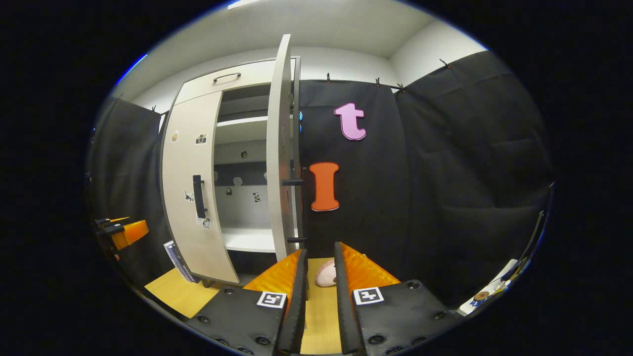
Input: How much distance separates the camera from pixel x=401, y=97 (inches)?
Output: 34.9 in.
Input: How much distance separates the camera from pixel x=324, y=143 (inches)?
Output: 33.8 in.
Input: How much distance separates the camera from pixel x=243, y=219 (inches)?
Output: 28.2 in.
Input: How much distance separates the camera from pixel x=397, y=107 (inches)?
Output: 35.2 in.
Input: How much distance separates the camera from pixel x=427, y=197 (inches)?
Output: 30.5 in.
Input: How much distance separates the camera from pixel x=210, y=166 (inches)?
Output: 13.3 in.
